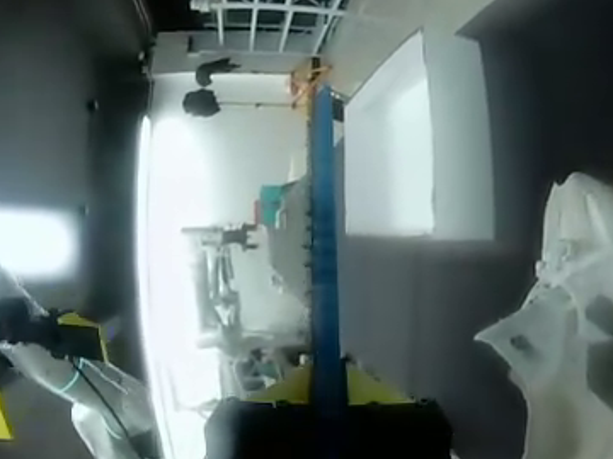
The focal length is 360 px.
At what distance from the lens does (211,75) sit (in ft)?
15.013

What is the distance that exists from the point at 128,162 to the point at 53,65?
1.953 m

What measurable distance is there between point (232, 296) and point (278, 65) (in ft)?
10.675

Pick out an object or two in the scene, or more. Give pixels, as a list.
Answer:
- insole [326, 233]

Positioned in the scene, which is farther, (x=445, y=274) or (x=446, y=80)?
(x=445, y=274)

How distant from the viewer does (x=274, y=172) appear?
4.747m

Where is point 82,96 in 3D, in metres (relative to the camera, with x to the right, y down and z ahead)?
(-2.604, -1.532, 3.359)

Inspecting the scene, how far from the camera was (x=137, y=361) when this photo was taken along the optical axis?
4.659 metres

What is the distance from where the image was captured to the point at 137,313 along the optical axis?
15.807 ft

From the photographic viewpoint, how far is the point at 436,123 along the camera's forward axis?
1.356 feet

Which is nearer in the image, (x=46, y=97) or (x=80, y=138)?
(x=46, y=97)

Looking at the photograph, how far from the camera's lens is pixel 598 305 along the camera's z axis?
0.207 m

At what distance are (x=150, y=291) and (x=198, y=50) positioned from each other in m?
3.407

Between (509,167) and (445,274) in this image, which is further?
(445,274)

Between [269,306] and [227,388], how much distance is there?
2674mm

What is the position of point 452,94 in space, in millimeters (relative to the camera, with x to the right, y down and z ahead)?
(187, -178, 419)

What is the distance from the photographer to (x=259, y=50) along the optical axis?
464.0cm

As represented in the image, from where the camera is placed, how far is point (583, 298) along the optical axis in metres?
0.212
